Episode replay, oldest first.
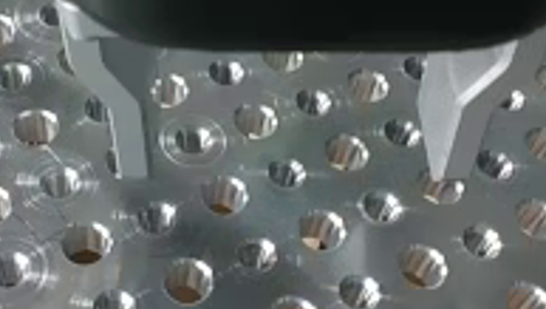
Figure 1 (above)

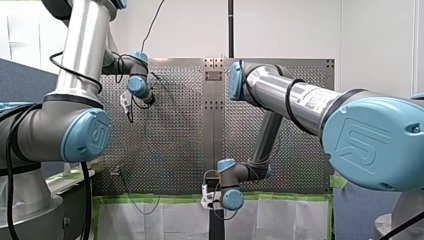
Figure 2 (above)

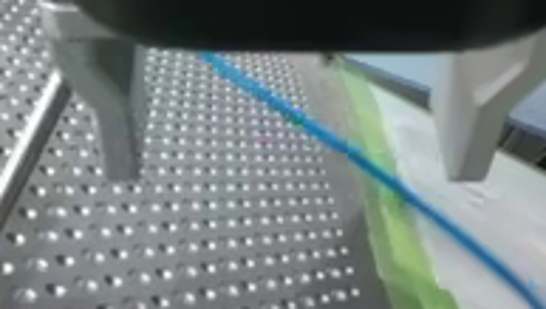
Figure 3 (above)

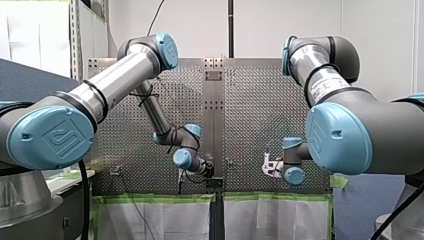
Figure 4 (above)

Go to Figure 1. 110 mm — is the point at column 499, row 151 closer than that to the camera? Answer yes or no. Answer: No.
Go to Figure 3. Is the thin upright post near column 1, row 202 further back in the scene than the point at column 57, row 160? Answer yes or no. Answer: No.
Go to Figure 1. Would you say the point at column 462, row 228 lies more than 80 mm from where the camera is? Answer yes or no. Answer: Yes.
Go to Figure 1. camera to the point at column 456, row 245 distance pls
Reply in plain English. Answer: Around 170 mm.
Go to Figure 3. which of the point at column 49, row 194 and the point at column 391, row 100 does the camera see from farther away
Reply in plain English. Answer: My answer is the point at column 391, row 100.
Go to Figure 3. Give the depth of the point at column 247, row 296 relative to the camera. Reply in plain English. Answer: That's 371 mm.
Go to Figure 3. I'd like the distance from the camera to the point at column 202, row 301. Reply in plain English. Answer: It's 347 mm away.
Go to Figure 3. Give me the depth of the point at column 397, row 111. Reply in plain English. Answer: Its depth is about 827 mm.
